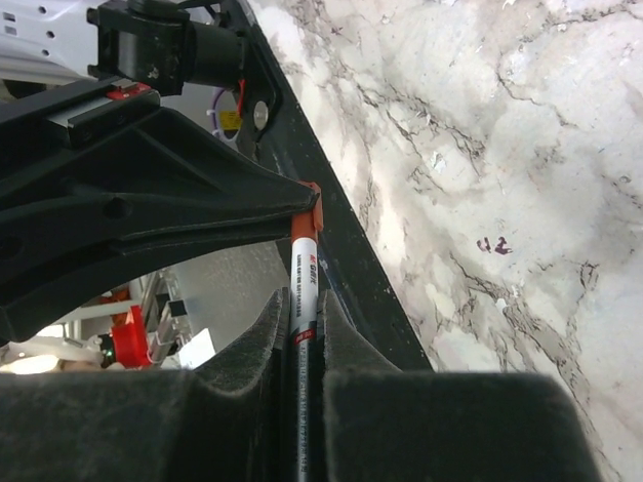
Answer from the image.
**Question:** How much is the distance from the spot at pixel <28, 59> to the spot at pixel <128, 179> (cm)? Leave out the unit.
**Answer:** 30.5

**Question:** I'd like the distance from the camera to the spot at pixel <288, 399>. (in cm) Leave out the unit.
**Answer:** 10.1

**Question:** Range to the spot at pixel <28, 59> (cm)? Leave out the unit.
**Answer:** 35.9

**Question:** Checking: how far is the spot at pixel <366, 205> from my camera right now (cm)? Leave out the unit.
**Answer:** 31.8

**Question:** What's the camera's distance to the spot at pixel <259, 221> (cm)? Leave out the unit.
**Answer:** 17.3

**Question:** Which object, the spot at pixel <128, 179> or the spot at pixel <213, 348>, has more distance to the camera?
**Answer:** spot at pixel <213, 348>

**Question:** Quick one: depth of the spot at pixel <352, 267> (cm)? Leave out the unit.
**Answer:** 34.0

